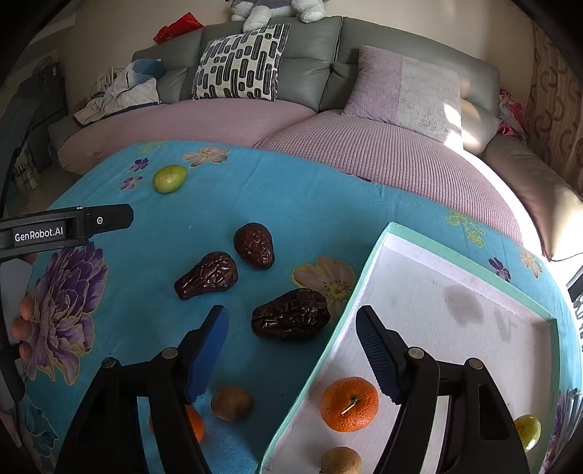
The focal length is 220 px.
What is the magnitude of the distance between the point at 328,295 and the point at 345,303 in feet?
0.052

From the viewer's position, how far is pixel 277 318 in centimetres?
14.7

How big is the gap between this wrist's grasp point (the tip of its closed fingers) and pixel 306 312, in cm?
1.9

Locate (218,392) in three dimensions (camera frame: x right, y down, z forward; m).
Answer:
(-0.045, 0.089, 0.115)

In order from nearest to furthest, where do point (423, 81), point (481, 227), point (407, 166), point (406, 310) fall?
point (406, 310) → point (481, 227) → point (407, 166) → point (423, 81)

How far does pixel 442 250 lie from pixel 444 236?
0.073 m

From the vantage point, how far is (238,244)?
194mm

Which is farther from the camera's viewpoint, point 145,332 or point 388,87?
point 388,87

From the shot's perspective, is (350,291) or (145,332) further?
(350,291)

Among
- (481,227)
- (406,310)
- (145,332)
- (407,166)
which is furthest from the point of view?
(407,166)

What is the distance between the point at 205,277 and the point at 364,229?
0.173 meters

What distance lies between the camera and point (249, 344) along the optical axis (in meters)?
0.151

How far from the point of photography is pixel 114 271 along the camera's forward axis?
0.179 m

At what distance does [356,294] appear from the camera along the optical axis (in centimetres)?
14.9

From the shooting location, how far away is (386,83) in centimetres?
50.5

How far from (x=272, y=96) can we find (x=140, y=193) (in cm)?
65.0

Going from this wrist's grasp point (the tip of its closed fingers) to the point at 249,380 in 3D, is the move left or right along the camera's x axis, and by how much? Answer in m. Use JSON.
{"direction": "left", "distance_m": 0.029}

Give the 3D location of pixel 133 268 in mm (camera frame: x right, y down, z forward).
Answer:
(-158, 18, 185)

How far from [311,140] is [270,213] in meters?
0.255

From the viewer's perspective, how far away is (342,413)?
0.094 metres

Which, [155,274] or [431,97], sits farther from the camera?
[431,97]

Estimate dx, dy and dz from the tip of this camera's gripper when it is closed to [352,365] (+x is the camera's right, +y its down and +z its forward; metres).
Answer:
(0.043, 0.046, 0.011)

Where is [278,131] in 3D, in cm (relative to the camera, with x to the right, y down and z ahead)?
(-3.4, -32.9, 55.2)

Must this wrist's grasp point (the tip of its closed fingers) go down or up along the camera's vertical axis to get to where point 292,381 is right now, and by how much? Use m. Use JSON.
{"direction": "down", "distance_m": 0.053}

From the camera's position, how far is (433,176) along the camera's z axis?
1.140ft

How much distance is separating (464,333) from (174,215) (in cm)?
33.7

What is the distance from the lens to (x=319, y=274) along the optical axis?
199mm
